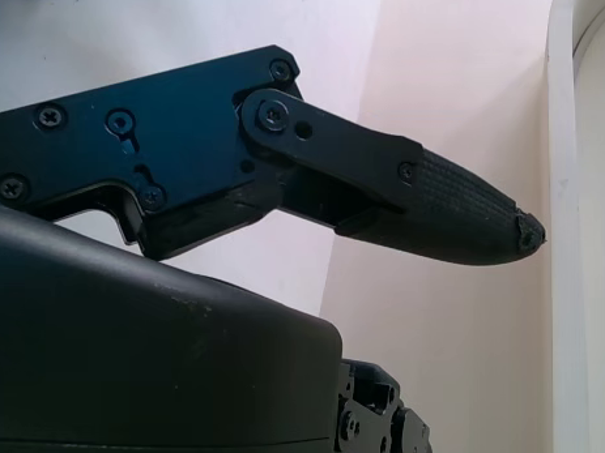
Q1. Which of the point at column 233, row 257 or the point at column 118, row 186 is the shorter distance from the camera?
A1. the point at column 118, row 186

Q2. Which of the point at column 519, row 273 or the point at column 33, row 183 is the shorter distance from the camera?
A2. the point at column 33, row 183

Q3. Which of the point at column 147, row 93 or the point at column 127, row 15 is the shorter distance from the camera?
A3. the point at column 147, row 93

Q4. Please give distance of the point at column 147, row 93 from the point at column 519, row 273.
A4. 0.516 m

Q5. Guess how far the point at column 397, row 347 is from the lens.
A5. 0.544 m

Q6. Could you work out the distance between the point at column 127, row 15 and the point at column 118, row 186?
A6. 0.235 m

